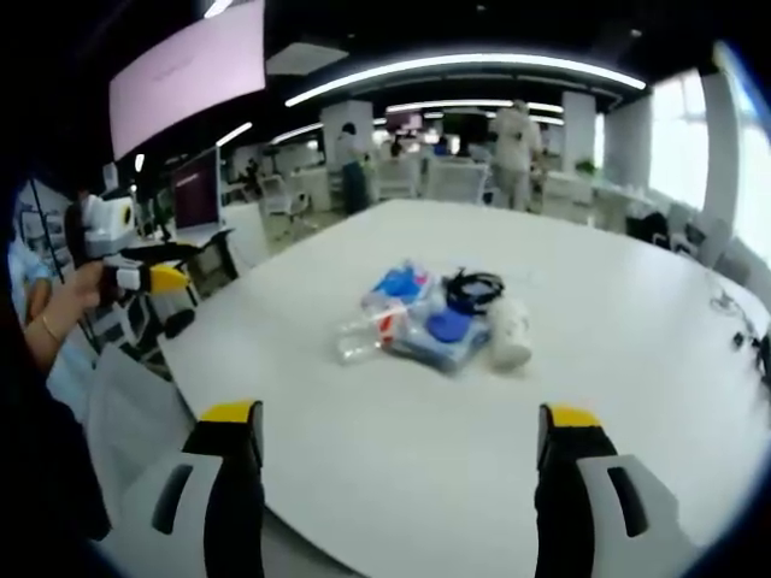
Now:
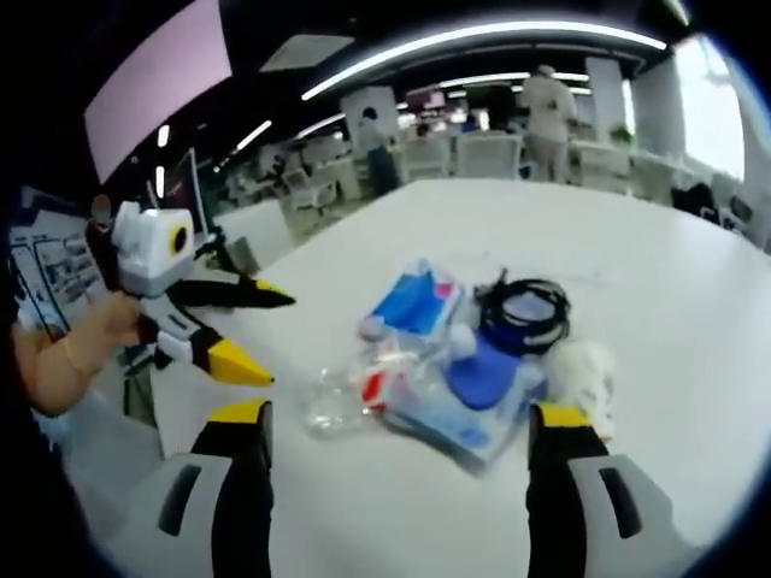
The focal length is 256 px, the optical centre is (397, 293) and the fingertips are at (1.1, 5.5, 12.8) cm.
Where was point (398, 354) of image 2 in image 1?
[399, 308]
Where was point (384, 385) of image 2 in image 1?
[394, 323]
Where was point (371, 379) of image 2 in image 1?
[387, 317]
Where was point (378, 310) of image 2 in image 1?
[376, 289]
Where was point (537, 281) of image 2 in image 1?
[484, 274]
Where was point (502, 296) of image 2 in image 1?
[461, 283]
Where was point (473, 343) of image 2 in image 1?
[444, 303]
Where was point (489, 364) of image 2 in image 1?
[453, 319]
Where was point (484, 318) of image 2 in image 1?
[449, 294]
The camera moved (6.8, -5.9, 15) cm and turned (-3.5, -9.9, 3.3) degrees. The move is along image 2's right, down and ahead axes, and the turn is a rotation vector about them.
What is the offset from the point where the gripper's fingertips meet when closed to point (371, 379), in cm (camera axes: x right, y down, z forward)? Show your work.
In image 1: (387, 317)
Lens distortion: small
With the camera's turn undone = (387, 317) rotated by (3.5, 9.9, -3.3) degrees = (432, 301)
Shift in y = 301 − 379 = -78 px
Pixels from centre = 301 − 293 = 8 px
Depth = (focal length × move down − pixels from centre × move ahead) ÷ shift = (256 × (-5.9) − 8 × 15) ÷ (-78) = (-1510.4 − 120) ÷ (-78) = -1630.4 ÷ (-78) = 20.9 cm
Right of the camera ≈ -2.2 cm
Down from the camera ≈ 7.4 cm
Offset = (right, down, depth) − fingertips = (-2.2, 7.4, 20.9) − (1.1, 5.5, 12.8) = (-3.3, 1.9, 8.1) cm
Between the fingers? no
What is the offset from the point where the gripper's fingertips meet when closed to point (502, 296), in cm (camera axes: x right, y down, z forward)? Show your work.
In image 1: (461, 283)
Lens distortion: small
With the camera's turn undone = (461, 283) rotated by (3.5, 9.9, -3.3) degrees = (510, 261)
Shift in y = 261 − 296 = -35 px
Pixels from centre = 261 − 293 = -32 px
Depth = (focal length × move down − pixels from centre × move ahead) ÷ shift = (256 × (-5.9) − (-32) × 15) ÷ (-35) = (-1510.4 − (-480)) ÷ (-35) = -1030.4 ÷ (-35) = 29.4 cm
Right of the camera ≈ 12.8 cm
Down from the camera ≈ 0.4 cm
Offset = (right, down, depth) − fingertips = (12.8, 0.4, 29.4) − (1.1, 5.5, 12.8) = (11.7, -5.1, 16.6) cm
Between the fingers? no
